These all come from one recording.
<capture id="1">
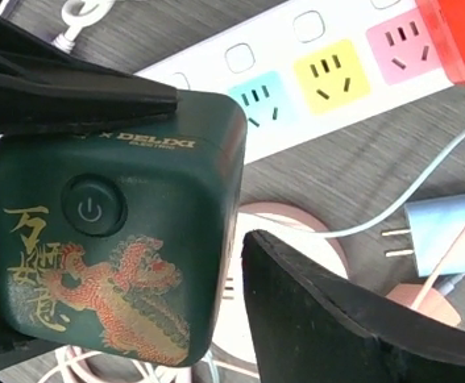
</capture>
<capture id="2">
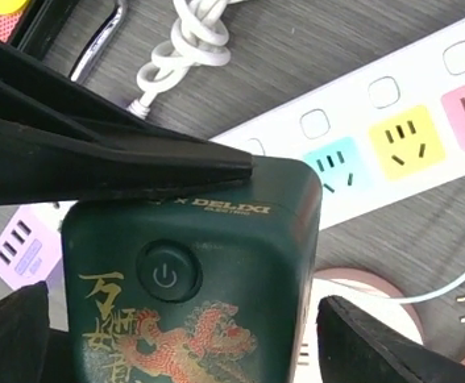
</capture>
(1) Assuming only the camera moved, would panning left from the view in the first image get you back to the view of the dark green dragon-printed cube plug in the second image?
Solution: yes
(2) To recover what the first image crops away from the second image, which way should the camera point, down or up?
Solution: up
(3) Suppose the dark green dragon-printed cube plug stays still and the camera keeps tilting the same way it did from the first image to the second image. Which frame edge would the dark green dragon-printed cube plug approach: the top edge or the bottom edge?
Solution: the bottom edge
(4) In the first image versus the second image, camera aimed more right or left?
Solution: right
